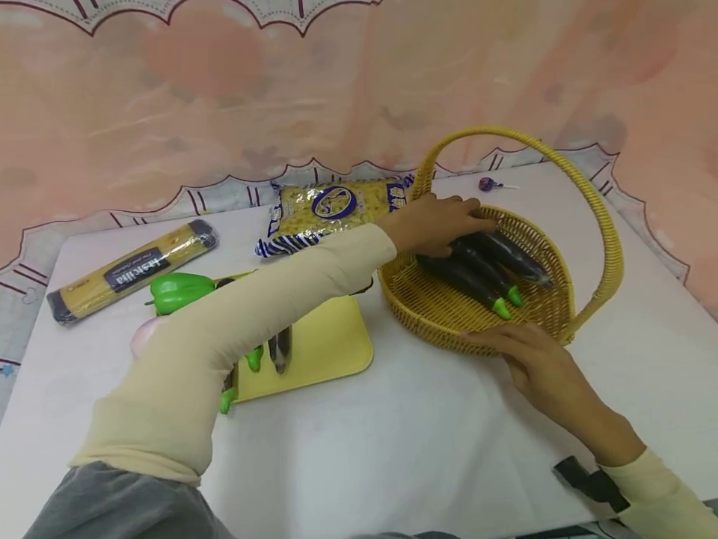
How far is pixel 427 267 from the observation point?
579 mm

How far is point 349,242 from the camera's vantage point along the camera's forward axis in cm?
33.2

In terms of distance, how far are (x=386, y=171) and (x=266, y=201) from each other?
0.239m

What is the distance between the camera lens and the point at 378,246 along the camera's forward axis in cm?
34.4

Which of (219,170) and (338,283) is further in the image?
(219,170)

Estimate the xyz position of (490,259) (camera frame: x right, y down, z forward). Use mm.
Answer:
(201, -17, 566)

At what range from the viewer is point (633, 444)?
0.345 meters

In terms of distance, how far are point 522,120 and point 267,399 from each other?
65.0 centimetres

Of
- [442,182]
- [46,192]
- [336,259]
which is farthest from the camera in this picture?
[442,182]

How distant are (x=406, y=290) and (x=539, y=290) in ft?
0.634

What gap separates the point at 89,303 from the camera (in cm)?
53.1

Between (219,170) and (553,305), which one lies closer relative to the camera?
(553,305)

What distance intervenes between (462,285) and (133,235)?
0.601 meters

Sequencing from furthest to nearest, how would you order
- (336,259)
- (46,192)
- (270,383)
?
(46,192) > (270,383) > (336,259)

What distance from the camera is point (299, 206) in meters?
0.626

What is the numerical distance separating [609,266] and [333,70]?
41.2 centimetres

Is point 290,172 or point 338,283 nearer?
point 338,283

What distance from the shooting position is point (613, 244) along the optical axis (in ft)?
1.038

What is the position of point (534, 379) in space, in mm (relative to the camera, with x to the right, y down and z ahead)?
(178, 124, 377)

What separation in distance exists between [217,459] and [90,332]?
0.968ft

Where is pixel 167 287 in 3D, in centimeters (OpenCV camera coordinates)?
(-27.3, 2.9, 49.4)

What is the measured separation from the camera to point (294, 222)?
0.610 m

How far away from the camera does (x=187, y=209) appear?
2.151 feet
